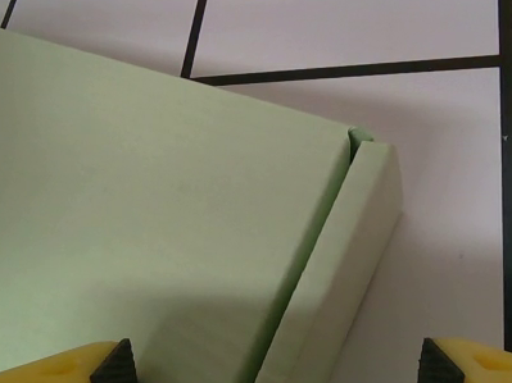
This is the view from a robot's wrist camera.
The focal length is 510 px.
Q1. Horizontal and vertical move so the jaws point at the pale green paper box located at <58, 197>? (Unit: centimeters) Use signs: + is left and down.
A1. +5.1, -1.5

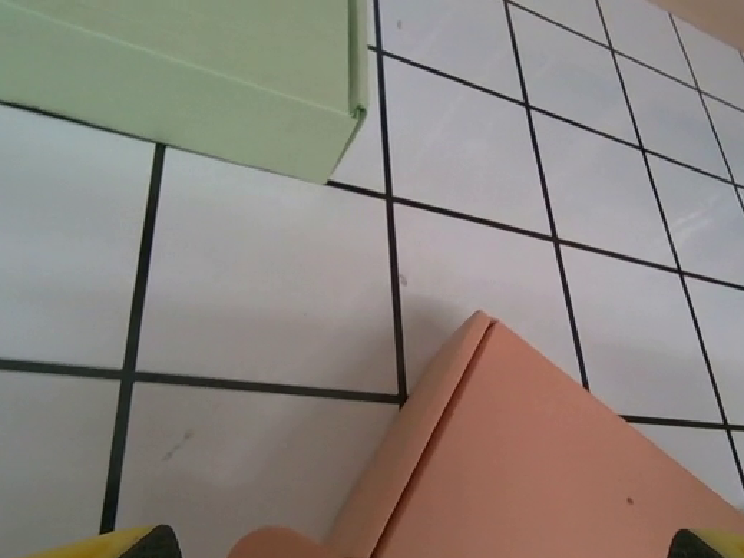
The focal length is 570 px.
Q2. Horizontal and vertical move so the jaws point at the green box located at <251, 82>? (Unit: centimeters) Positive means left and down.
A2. +6.2, -6.7

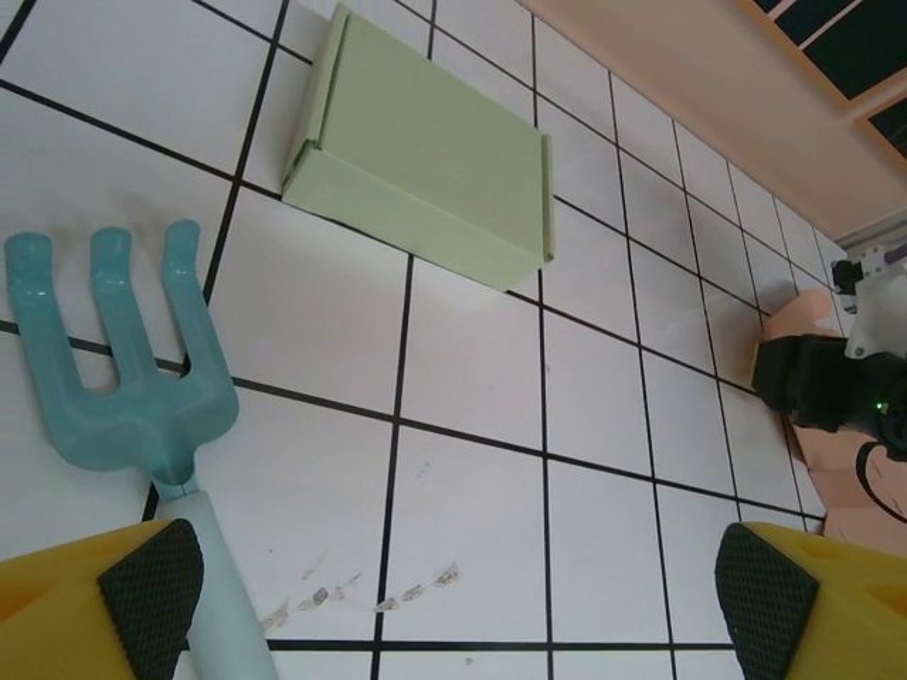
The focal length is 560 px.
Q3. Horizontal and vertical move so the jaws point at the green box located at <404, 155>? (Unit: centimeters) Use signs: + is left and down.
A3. +2.6, -3.1

